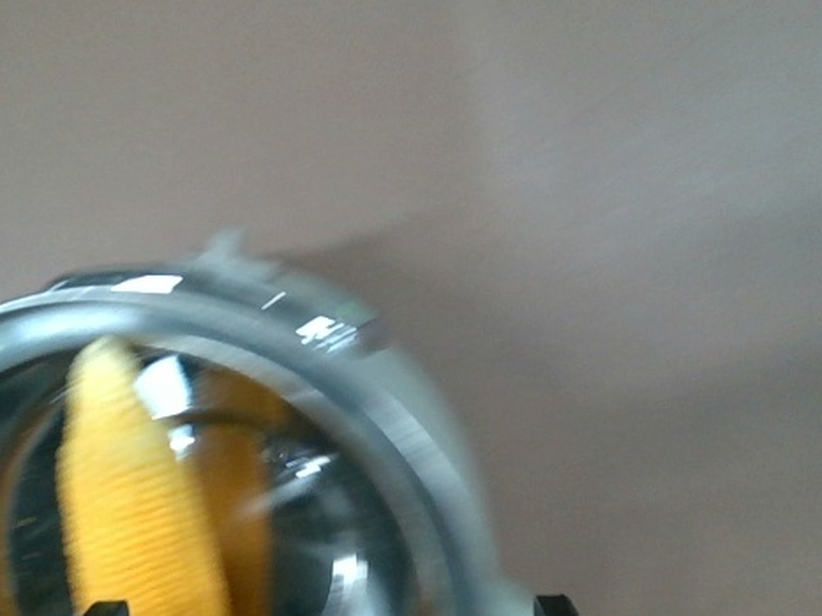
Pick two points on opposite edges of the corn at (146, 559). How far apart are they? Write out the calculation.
Actual size ≈ 4.5 cm
Endpoints: (69, 575), (216, 546)
Apparent size = sqrt((216 - 69)^2 + (575 - 546)^2) = 150 px
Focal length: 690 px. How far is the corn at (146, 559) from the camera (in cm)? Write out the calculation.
Distance from the camera = focal length * actual size / apparent size = 690 * 4.5 / 150 = 20.7 cm
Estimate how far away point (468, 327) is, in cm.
33.2
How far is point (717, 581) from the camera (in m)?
0.335
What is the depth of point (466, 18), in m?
0.319
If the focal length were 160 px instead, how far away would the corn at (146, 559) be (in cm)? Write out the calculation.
Distance from the camera = focal length * actual size / apparent size = 160 * 4.5 / 150 = 4.8 cm
